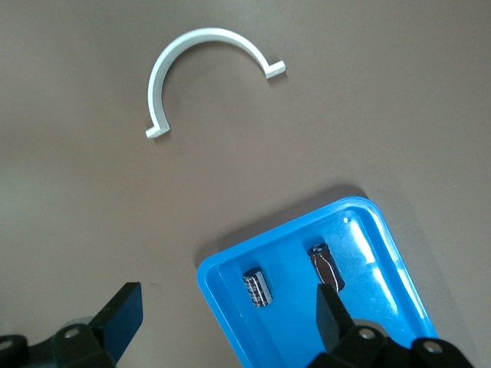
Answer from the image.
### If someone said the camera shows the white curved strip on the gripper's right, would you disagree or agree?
Disagree

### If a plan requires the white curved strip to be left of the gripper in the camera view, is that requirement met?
Yes

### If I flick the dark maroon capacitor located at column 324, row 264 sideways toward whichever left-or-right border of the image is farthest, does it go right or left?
Left

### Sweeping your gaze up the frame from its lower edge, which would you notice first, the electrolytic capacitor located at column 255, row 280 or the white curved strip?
The electrolytic capacitor

